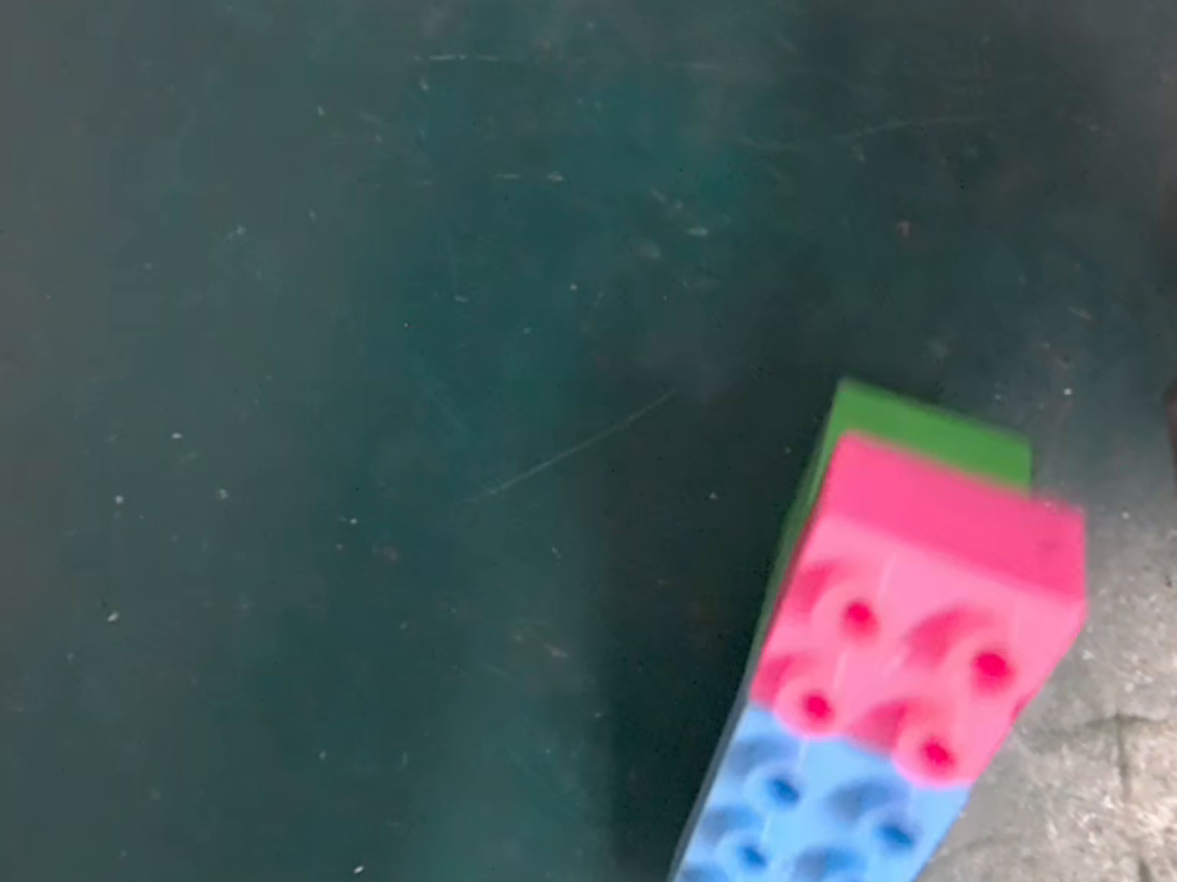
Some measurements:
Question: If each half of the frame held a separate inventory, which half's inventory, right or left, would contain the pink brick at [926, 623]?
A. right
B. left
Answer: A

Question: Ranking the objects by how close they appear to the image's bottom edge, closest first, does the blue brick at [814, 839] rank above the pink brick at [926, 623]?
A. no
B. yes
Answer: B

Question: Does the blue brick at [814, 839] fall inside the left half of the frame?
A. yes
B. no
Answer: B

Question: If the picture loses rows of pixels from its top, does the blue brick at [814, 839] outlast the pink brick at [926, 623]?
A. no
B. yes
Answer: B

